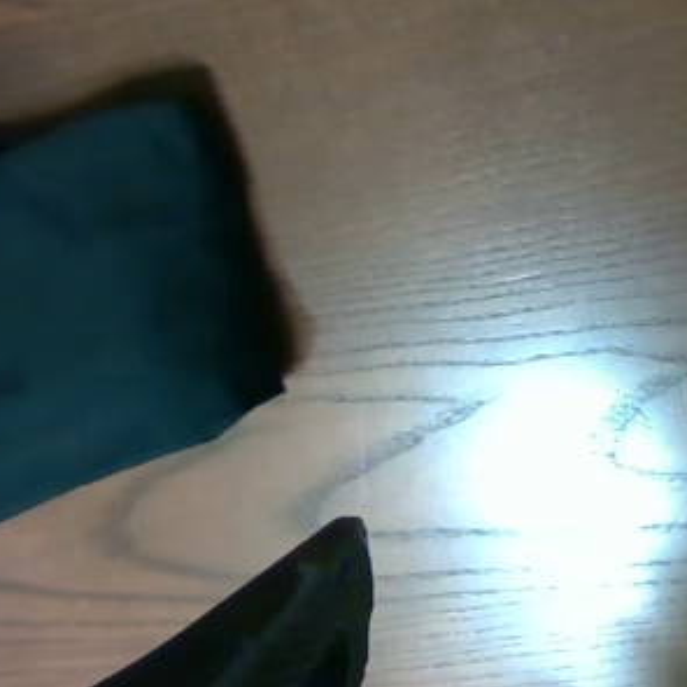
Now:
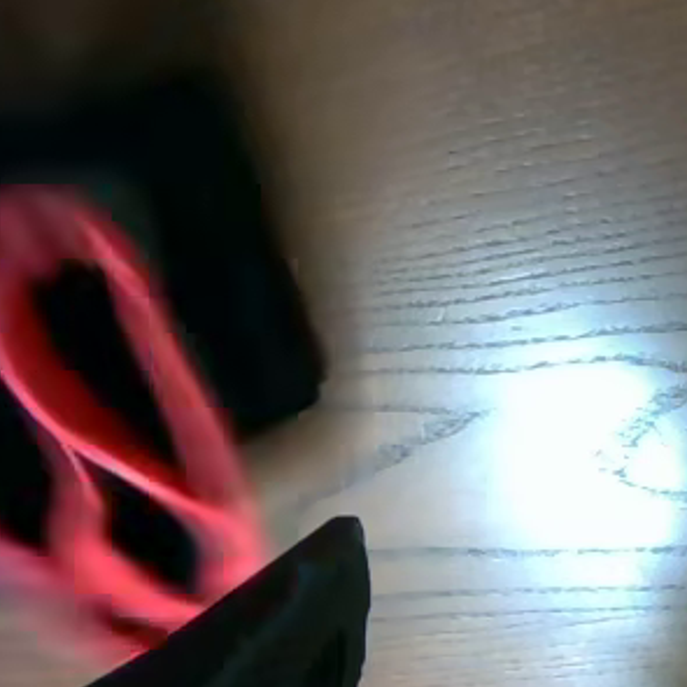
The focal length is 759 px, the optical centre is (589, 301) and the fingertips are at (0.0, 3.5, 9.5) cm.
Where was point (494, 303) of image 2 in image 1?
[499, 302]
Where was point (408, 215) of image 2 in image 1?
[422, 225]
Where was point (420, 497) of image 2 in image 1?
[431, 480]
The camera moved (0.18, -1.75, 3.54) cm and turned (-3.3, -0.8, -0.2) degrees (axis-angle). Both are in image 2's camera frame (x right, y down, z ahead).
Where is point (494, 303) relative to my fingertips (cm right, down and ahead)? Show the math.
Match in image 1: (499, 302)
Lens distortion: small
Corrected for the turn = (499, 302) rotated by (3.3, 0.8, 0.2) degrees = (510, 258)
Shift in y = 258 - 303 = -45 px
Pixels from centre = 258 - 301 = -43 px
Depth = (focal length * move down - pixels from centre * move ahead) / shift = (759 * (-1.75) - (-43) * 3.54) / (-45) = (-1328.25 - (-152.22)) / (-45) = -1176.03 / (-45) = 26.1 cm
Right of the camera = (x - centre x) * depth / focal length = (494 - 589) * 26.1 / 759 = -3.3 cm
Down from the camera = (y - centre y) * depth / focal length = (303 - 301) * 26.1 / 759 = 0.1 cm
Offset = (right, down, depth) - fingertips = (-3.3, 0.1, 26.1) - (0.0, 3.5, 9.5) = (-3.3, -3.4, 16.6) cm
Between the fingers? no
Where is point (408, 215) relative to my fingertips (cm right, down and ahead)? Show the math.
Match in image 1: (422, 225)
Lens distortion: small
Corrected for the turn = (422, 225) rotated by (3.3, 0.8, 0.2) degrees = (432, 180)
Shift in y = 180 - 215 = -35 px
Pixels from centre = 180 - 301 = -121 px
Depth = (focal length * move down - pixels from centre * move ahead) / shift = (759 * (-1.75) - (-121) * 3.54) / (-35) = (-1328.25 - (-428.34)) / (-35) = -899.91 / (-35) = 25.7 cm
Right of the camera = (x - centre x) * depth / focal length = (408 - 589) * 25.7 / 759 = -6.1 cm
Down from the camera = (y - centre y) * depth / focal length = (215 - 301) * 25.7 / 759 = -2.9 cm
Offset = (right, down, depth) - fingertips = (-6.1, -2.9, 25.7) - (0.0, 3.5, 9.5) = (-6.1, -6.4, 16.2) cm
Between the fingers? no
